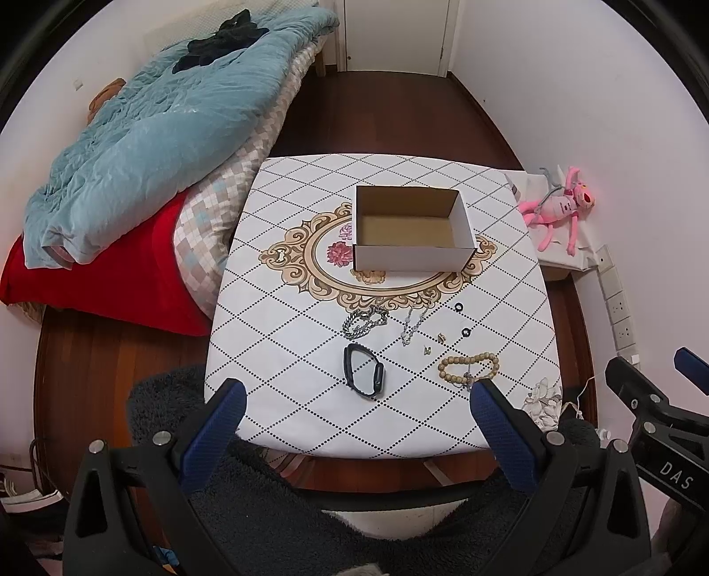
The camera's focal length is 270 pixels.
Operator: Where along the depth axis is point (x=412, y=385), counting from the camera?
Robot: 352 millimeters
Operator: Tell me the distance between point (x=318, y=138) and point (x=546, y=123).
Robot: 1127 millimeters
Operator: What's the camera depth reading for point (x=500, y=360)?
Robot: 362 millimeters
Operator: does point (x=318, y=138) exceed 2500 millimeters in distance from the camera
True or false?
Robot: false
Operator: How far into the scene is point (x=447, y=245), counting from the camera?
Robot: 434 millimeters
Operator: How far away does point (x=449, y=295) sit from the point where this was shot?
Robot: 403 millimeters
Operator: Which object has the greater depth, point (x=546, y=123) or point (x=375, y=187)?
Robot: point (x=546, y=123)
